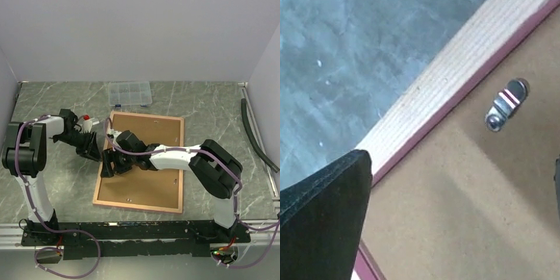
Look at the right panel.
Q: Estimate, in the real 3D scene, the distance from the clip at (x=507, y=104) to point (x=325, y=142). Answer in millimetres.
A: 126mm
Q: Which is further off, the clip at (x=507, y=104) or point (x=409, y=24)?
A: Point (x=409, y=24)
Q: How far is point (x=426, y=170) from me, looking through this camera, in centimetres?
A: 19.4cm
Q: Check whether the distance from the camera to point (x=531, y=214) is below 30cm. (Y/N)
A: Y
